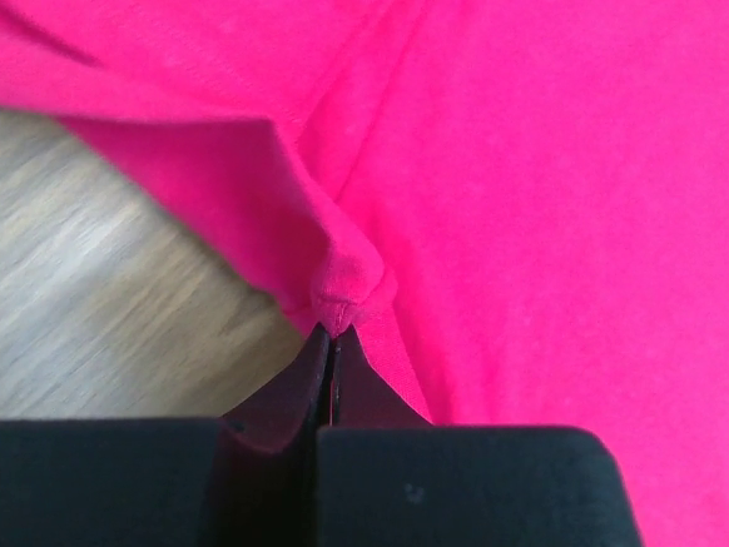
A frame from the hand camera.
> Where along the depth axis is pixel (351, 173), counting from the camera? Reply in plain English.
From the viewpoint of this photo, pixel (351, 173) is 16.7 centimeters away.
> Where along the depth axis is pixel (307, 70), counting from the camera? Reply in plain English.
From the viewpoint of this photo, pixel (307, 70) is 16.0 centimeters away.
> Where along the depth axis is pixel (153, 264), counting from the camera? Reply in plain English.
From the viewpoint of this photo, pixel (153, 264) is 15.2 centimeters away.
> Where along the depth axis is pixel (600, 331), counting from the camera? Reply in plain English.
From the viewpoint of this photo, pixel (600, 331) is 21.1 centimeters away.
